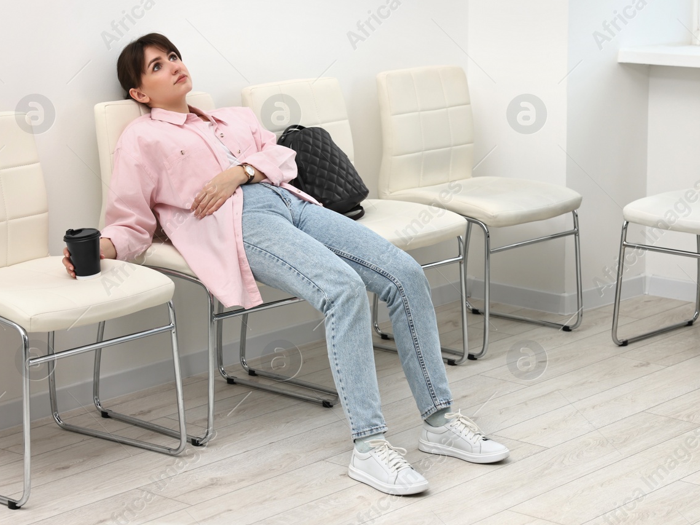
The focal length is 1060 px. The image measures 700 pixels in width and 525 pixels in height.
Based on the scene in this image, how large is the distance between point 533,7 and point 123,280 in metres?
1.87

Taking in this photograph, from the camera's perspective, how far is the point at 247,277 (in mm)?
2549

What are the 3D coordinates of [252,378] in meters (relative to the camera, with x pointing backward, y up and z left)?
(-3.15, -0.34, 0.29)

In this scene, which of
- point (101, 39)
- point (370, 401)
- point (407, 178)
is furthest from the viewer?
point (407, 178)

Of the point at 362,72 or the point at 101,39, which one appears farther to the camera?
the point at 362,72

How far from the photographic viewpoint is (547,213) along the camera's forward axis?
325cm

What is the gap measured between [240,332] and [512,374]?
84 centimetres

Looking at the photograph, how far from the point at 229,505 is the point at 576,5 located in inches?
82.5

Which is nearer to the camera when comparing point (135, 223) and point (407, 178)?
point (135, 223)

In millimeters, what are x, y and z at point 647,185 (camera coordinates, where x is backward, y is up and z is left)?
(-3868, 284, -1104)

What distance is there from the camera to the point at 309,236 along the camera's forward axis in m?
2.58

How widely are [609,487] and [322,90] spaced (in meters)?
1.48

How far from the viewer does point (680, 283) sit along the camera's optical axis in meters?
3.81

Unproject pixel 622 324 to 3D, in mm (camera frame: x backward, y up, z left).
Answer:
(-3551, -212, -926)

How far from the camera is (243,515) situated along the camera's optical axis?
2258 millimetres

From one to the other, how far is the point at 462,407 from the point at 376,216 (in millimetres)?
589

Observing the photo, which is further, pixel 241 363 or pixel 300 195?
pixel 241 363

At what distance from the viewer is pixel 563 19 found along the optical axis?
3.51 meters

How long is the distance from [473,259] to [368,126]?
71 cm

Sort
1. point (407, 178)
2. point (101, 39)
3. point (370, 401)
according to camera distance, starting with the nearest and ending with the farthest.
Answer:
point (370, 401) → point (101, 39) → point (407, 178)

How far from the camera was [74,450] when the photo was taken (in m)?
2.66

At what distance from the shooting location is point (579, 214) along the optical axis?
12.0 feet

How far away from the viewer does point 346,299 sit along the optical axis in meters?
2.40
